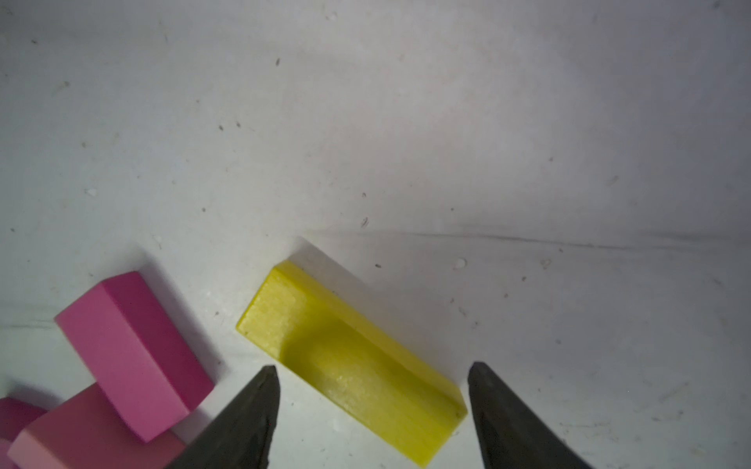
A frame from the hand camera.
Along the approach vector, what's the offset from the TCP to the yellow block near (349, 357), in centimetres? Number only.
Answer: 0.6
